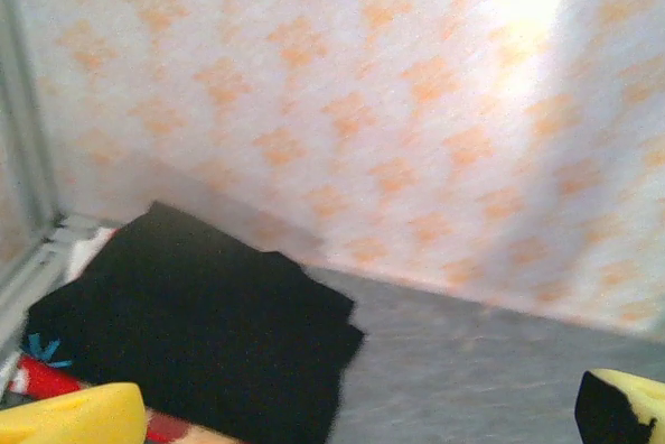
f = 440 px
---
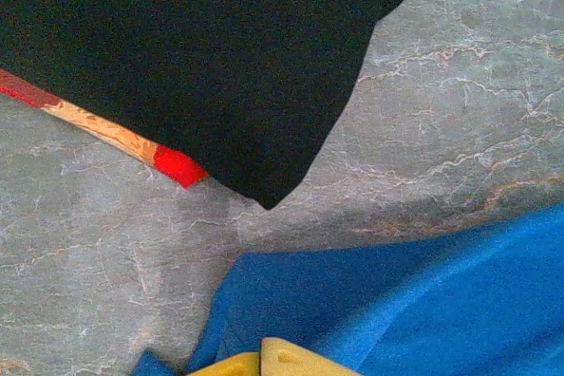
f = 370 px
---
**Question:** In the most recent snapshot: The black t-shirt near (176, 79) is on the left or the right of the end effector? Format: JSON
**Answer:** {"estimate": "left"}

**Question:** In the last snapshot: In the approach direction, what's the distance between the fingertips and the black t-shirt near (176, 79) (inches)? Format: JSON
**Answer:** {"estimate_in": 3.4}

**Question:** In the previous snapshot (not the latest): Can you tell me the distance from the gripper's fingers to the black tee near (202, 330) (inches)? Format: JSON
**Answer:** {"estimate_in": 13.8}

